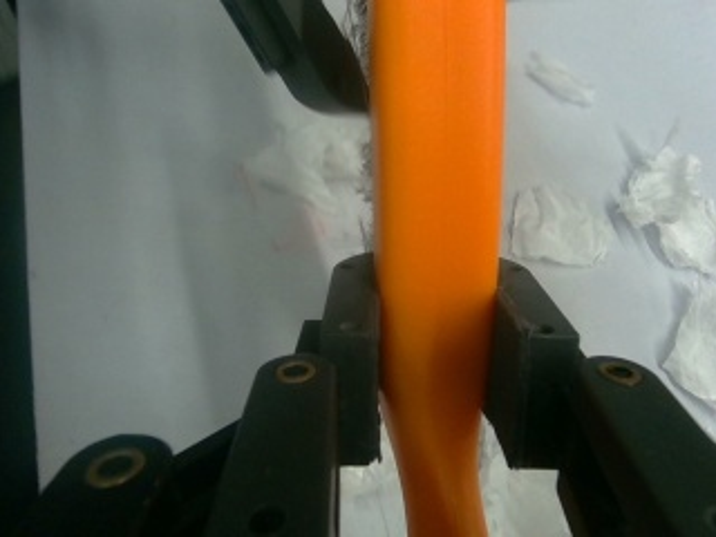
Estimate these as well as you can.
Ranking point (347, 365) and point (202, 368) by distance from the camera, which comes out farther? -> Point (202, 368).
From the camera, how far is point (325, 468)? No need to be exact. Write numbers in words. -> Fifty-four millimetres.
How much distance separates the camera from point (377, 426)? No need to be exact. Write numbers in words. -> Eighty millimetres.
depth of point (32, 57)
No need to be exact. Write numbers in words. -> Two hundred twenty-six millimetres.
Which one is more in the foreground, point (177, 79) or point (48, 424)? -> Point (48, 424).
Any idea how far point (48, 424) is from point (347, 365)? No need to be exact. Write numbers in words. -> One hundred forty-nine millimetres.
